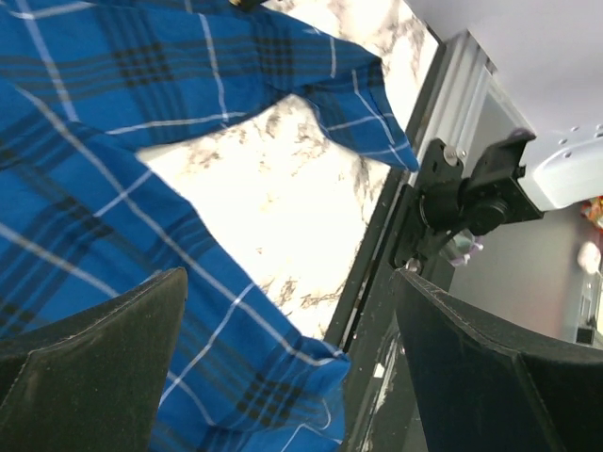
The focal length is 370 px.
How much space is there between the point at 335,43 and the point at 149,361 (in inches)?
13.51

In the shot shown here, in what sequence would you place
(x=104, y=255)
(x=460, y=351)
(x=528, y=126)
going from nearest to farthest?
(x=460, y=351) < (x=104, y=255) < (x=528, y=126)

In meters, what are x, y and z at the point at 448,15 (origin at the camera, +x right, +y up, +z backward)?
(0.223, 0.330, -0.561)

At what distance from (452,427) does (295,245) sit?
290 mm

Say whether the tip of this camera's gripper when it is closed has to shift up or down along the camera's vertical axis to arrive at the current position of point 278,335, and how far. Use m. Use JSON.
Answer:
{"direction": "down", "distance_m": 0.058}

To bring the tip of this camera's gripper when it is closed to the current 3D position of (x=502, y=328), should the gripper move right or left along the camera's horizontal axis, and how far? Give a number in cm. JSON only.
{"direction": "right", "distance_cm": 5.3}

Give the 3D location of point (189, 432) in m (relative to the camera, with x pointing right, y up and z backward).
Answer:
(-0.087, -0.154, -0.278)

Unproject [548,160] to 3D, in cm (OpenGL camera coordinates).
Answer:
(22.1, 6.3, -33.0)

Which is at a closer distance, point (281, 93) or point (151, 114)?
point (151, 114)

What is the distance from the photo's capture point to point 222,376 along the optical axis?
0.265 meters

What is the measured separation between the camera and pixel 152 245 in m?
0.287

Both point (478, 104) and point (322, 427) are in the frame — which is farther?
point (478, 104)

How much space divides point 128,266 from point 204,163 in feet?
0.381

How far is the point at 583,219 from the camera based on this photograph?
2.495ft

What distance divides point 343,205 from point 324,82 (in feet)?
0.433

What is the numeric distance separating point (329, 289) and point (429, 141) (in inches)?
10.31

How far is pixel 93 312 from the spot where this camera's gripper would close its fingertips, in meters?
0.072

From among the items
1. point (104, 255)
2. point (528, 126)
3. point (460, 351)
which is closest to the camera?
point (460, 351)

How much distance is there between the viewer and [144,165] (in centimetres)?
27.8

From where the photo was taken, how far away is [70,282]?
254 mm

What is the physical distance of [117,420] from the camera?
0.313 ft

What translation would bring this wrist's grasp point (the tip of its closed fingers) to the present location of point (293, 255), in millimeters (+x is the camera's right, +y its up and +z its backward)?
(-4, -7, -225)

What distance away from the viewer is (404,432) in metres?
0.433

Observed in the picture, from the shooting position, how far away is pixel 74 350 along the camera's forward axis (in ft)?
0.255

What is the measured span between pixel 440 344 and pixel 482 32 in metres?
0.625

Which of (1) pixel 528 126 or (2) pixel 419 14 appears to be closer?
(2) pixel 419 14

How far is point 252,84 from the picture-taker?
1.122ft
